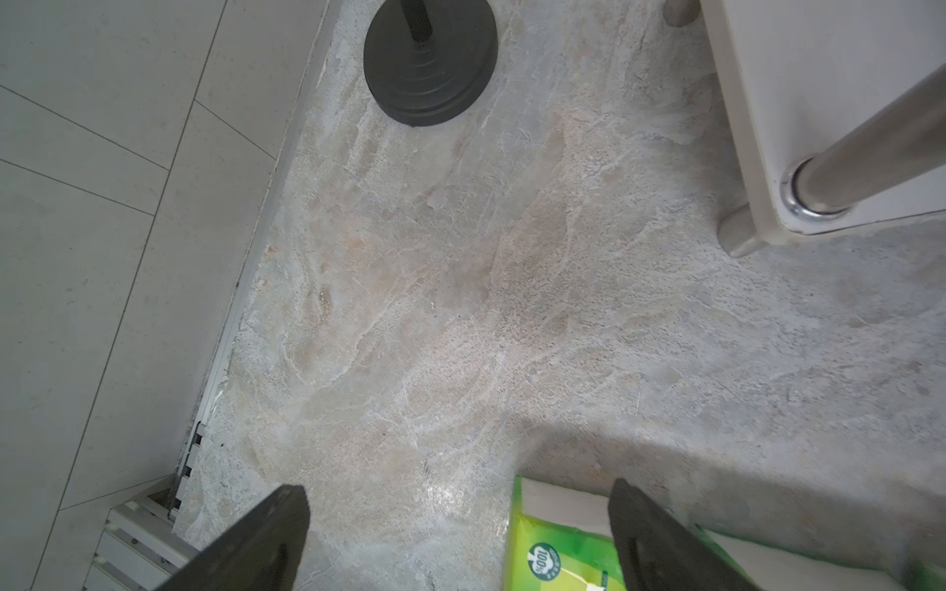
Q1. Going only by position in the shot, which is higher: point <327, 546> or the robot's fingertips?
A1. the robot's fingertips

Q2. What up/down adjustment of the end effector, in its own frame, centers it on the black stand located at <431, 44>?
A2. 14.3 centimeters up

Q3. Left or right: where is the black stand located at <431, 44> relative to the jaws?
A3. left

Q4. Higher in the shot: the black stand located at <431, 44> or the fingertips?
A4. the black stand located at <431, 44>

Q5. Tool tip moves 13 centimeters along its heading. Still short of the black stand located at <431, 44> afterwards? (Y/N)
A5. Y

